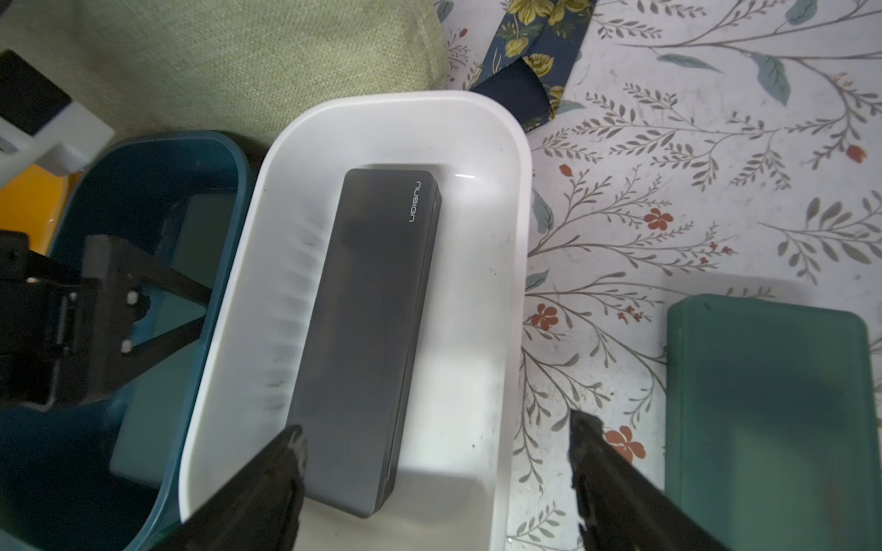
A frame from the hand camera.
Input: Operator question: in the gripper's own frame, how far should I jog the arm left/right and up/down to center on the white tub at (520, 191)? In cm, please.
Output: Right: 3.9 cm, then up: 5.3 cm.
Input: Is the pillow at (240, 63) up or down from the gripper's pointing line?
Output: Up.
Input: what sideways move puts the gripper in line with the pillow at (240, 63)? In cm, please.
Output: Left: 11.0 cm.
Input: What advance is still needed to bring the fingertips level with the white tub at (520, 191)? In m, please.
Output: 0.086 m.
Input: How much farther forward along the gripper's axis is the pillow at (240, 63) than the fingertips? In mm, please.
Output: 135 mm.
